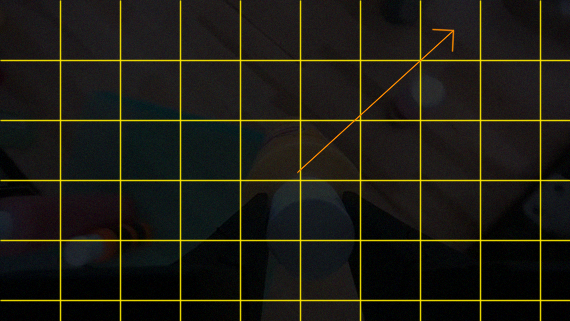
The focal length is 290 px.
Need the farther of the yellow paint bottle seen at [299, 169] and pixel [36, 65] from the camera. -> pixel [36, 65]
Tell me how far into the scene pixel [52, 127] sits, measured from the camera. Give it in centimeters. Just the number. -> 40.3
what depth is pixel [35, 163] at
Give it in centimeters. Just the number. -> 40.2
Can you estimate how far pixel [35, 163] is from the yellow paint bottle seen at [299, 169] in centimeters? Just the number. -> 46.0
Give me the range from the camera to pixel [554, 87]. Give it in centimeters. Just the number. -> 31.5
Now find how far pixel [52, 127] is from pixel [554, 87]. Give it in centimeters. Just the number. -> 62.7
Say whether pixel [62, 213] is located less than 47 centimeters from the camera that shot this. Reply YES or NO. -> YES
